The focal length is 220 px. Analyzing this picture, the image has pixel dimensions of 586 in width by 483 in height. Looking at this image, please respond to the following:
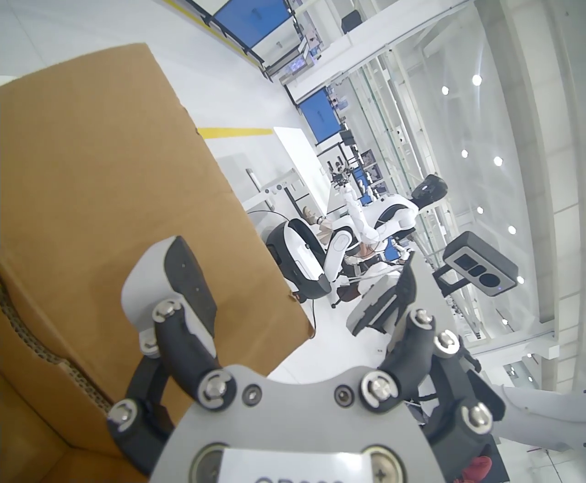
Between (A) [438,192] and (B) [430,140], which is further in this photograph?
(B) [430,140]

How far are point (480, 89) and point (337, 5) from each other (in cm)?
416.7

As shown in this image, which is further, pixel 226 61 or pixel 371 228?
pixel 226 61

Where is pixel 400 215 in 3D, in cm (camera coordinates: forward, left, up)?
(150.2, -70.1, 18.1)

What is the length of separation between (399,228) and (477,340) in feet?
25.16

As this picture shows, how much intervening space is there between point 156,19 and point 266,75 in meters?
3.64

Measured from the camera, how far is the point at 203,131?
72.23 inches

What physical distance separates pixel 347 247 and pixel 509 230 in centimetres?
649.5

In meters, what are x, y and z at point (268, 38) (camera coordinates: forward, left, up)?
(4.117, 0.605, 4.014)

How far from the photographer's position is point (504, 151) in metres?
5.12

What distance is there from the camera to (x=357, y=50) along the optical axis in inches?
213.48

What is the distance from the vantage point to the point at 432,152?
6504 mm

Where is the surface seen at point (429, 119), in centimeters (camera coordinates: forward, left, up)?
(625.4, -383.9, 360.1)

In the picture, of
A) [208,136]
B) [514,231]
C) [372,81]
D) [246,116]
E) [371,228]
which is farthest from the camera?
[372,81]

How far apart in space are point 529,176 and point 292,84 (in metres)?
6.44

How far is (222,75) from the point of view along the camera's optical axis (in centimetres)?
267.4

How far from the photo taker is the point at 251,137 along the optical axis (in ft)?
8.80

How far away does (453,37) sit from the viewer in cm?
497.1

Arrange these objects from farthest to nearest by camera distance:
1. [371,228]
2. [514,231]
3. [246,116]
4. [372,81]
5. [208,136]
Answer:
[372,81], [514,231], [246,116], [208,136], [371,228]

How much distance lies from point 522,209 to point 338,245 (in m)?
6.12

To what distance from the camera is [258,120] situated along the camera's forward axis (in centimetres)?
323.0

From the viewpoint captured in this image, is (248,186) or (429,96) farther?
(429,96)

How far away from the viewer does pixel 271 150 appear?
3135mm
